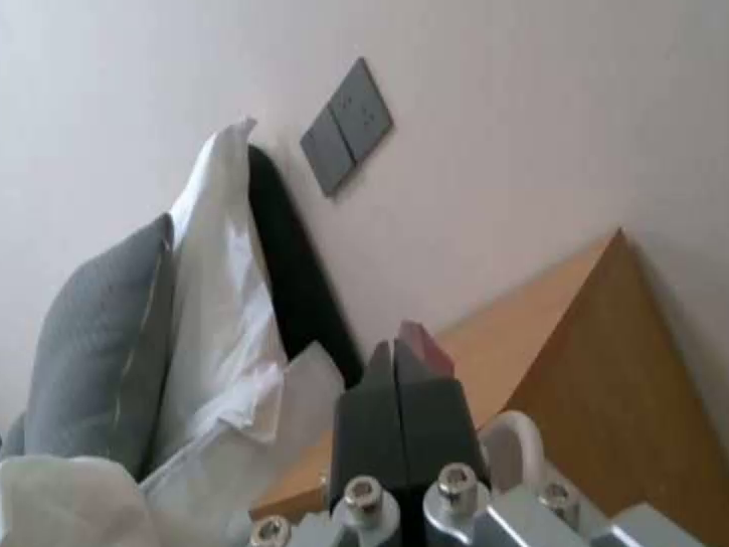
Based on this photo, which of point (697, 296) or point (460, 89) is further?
point (460, 89)

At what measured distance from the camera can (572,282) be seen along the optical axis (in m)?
0.477

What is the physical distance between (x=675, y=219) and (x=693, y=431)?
0.559ft

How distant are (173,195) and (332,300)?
0.503 meters

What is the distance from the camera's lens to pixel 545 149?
0.582 meters

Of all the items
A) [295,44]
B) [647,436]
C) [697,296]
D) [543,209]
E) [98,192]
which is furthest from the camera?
[98,192]

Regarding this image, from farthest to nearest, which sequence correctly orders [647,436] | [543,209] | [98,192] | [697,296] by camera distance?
[98,192] → [543,209] → [697,296] → [647,436]

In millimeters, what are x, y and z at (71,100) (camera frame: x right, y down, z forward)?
(-804, -357, 1344)

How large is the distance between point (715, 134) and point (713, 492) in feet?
0.905

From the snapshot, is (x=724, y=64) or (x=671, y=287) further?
(x=671, y=287)

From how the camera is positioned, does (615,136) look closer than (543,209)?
Yes

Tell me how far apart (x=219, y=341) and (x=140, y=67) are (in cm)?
58.3

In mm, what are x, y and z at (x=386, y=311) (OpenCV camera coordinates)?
(37, 47, 814)

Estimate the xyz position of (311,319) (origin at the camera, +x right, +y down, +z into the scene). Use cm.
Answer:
(-9.4, 6.1, 86.4)

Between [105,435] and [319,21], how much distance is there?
545mm

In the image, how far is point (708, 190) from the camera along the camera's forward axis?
19.21 inches

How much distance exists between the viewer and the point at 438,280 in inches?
28.76

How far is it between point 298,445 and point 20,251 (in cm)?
179.8

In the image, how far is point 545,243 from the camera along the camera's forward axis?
0.611 metres

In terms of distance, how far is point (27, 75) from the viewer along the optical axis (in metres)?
1.473

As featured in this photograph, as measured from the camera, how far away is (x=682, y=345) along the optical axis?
54.0 cm

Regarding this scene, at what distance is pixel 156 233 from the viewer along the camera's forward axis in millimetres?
773

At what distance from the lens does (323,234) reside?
0.861m
